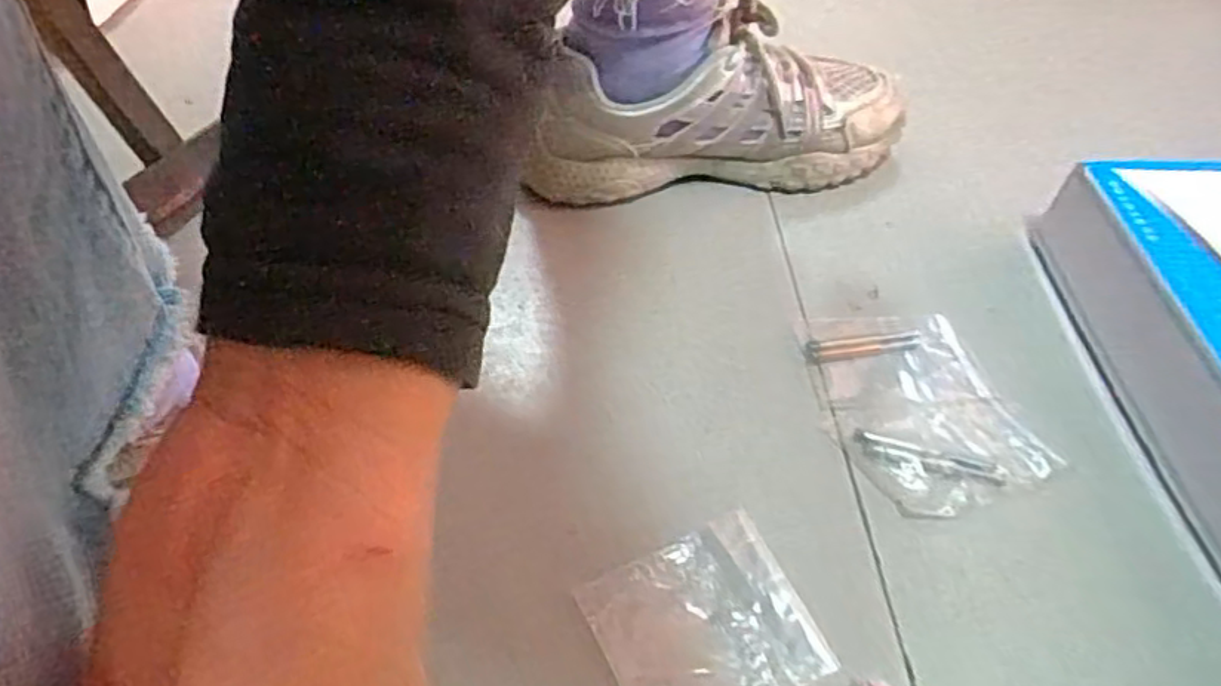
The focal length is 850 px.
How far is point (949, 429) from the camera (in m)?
0.415
